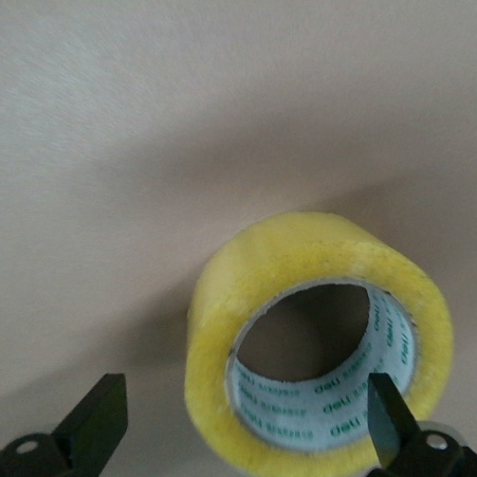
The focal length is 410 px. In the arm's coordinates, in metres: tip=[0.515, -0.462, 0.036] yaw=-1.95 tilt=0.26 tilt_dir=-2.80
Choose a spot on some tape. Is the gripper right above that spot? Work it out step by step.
Tape: pixel (318, 334)
Going straight down, the gripper lands at: (248, 382)
Error right in the image ≈ 0.041 m
Error up in the image ≈ -0.007 m (measured parallel to the ground, though from here the point appears above the landing spot)
Image right, in the arm's axes = (cos(yaw), sin(yaw)) = (cos(-1.95), sin(-1.95)) = (-0.370, -0.929)
Image up, in the arm's axes = (-sin(yaw), cos(yaw)) = (0.929, -0.370)
Move = error right × image right + error up × image up = 0.041 × (-0.370, -0.929) + (-0.007) × (0.929, -0.370) = (-0.022, -0.035) m
Target = tip + move = (0.515, -0.462) + (-0.022, -0.035) = (0.493, -0.497) m
Distance to move = √((-0.022)² + (-0.035)²) = 0.041 m
Lined up (within 0.02 m)? 0.041 ≥ 0.02, so no
